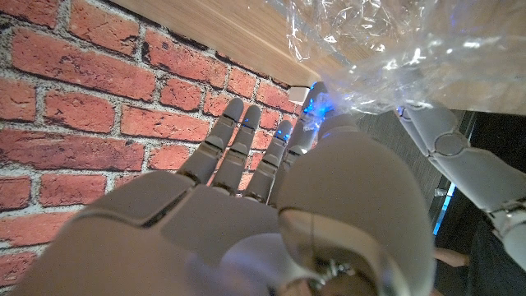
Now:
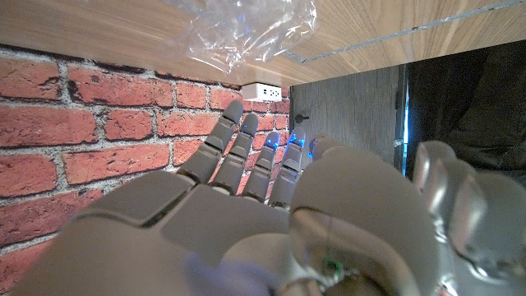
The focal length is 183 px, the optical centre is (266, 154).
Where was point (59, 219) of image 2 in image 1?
[106, 160]
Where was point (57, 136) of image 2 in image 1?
[122, 88]
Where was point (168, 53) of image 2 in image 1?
[234, 38]
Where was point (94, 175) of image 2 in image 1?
[142, 131]
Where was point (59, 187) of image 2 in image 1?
[113, 133]
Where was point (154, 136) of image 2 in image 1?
[199, 112]
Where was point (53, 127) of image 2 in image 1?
[122, 79]
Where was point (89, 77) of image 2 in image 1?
[161, 43]
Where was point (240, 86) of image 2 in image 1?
[289, 86]
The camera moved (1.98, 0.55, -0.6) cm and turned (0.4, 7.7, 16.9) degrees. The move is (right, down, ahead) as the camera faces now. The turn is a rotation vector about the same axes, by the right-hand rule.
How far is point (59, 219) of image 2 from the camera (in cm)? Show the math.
Same point in image 1: (106, 160)
Lens distortion: small
Without the rotation = (106, 160) rotated by (-0.4, -7.7, -16.9) degrees = (67, 219)
Shift in x = 67 − 59 = 8 px, too small to triangulate
Depth by eye ≈ 32.0 cm
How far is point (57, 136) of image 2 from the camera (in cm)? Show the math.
Same point in image 1: (122, 88)
Lens distortion: small
Without the rotation = (122, 88) rotated by (-0.4, -7.7, -16.9) degrees = (62, 135)
Shift in x = 62 − 57 = 5 px, too small to triangulate
Depth by eye ≈ 31.2 cm
